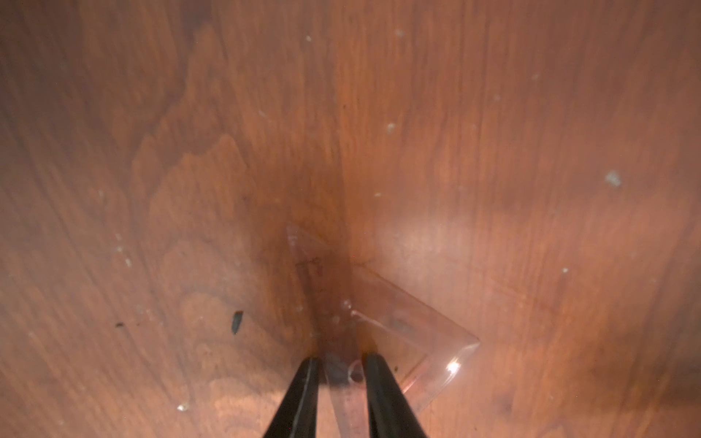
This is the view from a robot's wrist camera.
Estimate how far from the lens point (552, 297) is. [mm]
Approximately 95 mm.

What's the 3D distance point (552, 297) to point (505, 314) (mm)?
I get 19 mm.

Find the depth of point (130, 354). [mm]
Roughly 92 mm.

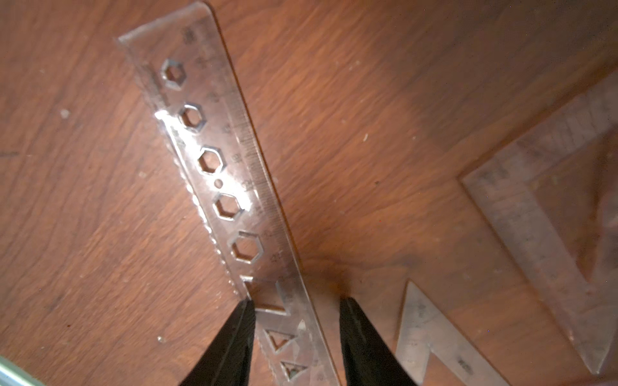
Estimate how far from the lens point (404, 265) is. [mm]
Approximately 90 mm.

What's the 3D distance point (404, 265) to point (236, 90) (mm)?
I get 90 mm.

Find the depth of point (236, 90). [mm]
Roughly 72 mm.

